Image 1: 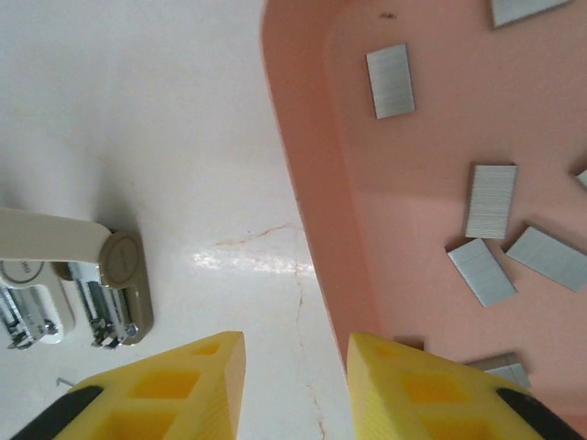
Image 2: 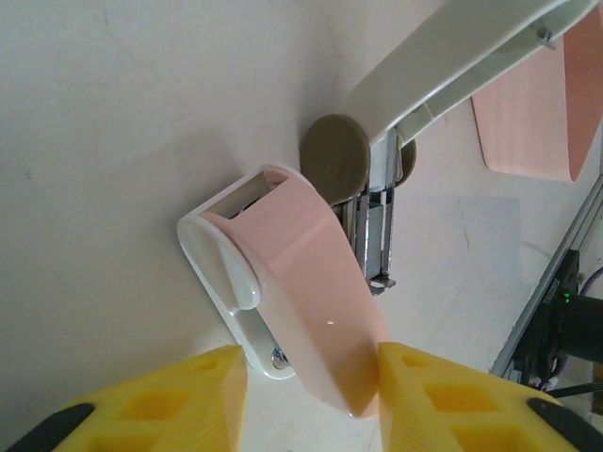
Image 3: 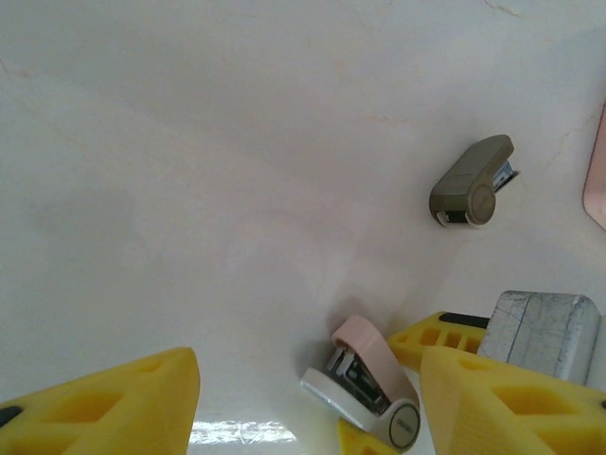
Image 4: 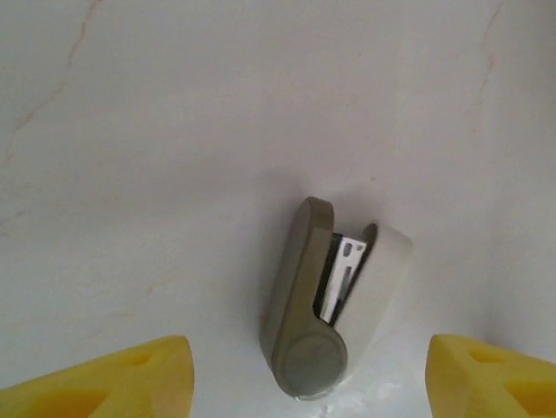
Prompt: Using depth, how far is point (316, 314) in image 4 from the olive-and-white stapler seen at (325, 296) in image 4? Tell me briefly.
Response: They're about 0.7cm apart.

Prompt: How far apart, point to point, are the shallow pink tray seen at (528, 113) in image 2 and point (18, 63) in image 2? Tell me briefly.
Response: The distance is about 20.2cm.

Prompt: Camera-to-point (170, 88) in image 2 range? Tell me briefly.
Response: About 8.7cm.

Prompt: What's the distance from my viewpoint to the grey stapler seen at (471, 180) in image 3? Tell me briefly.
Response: 20.7cm from the camera.

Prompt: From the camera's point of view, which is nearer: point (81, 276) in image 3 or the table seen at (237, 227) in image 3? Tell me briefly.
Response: That's point (81, 276) in image 3.

